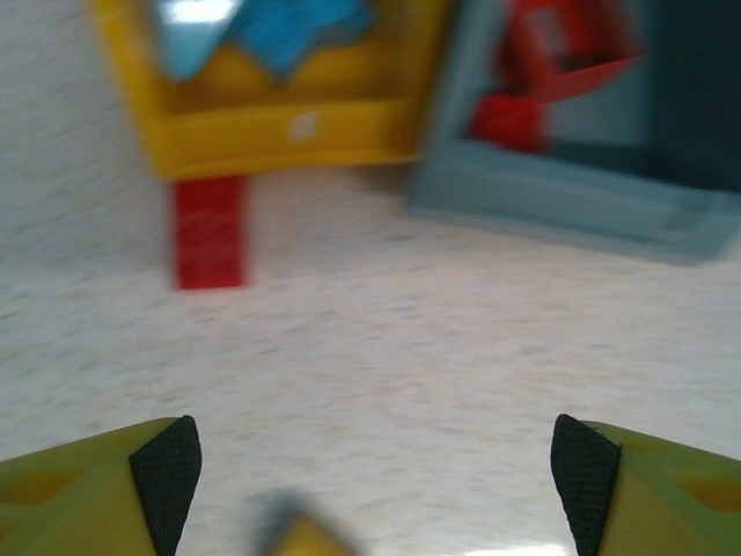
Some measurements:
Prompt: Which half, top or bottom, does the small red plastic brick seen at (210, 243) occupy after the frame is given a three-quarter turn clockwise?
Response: bottom

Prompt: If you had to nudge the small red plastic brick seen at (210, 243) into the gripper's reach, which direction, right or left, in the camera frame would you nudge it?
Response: right

